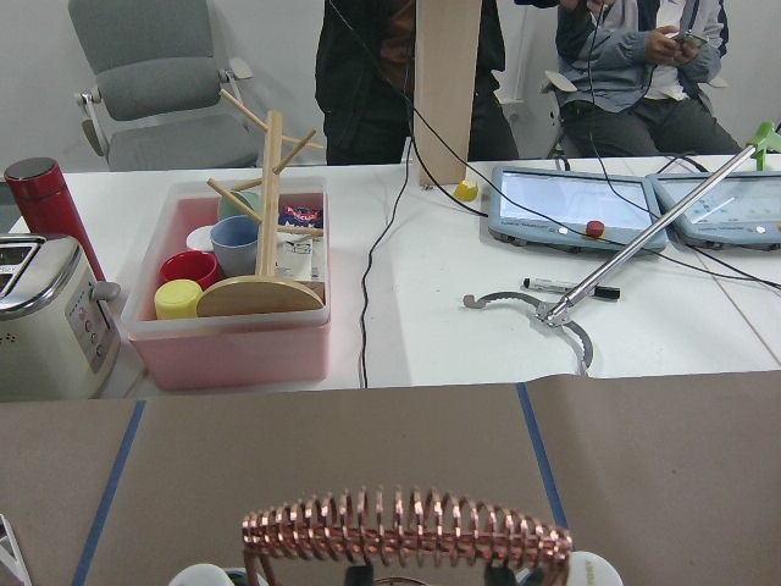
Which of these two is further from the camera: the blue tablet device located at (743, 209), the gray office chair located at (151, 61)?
gray office chair
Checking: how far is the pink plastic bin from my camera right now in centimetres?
68.6
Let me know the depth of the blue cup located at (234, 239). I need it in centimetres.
79.2
